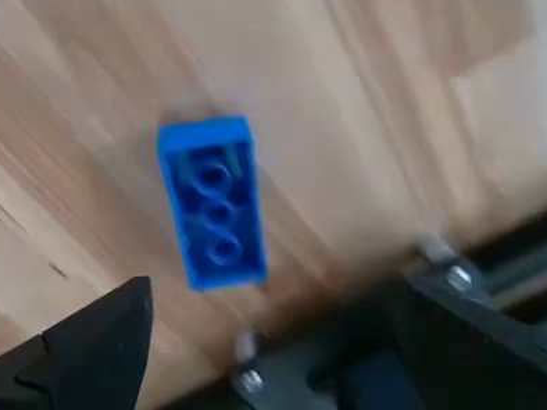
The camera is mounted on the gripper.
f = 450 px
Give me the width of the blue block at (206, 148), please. approx. 3.2 cm
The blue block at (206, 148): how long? approx. 6.7 cm
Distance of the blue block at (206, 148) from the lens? approx. 15.7 cm
